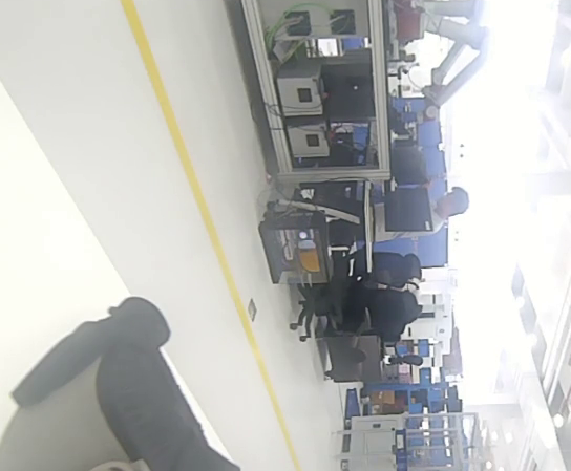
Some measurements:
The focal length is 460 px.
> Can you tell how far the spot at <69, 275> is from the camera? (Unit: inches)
21.5 inches
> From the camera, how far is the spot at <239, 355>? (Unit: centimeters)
280.8 centimeters
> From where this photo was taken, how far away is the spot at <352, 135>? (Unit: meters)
3.721 meters
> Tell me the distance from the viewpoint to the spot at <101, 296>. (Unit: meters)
0.587 meters
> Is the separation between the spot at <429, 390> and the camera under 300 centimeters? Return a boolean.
False
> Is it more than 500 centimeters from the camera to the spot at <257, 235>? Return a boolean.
False
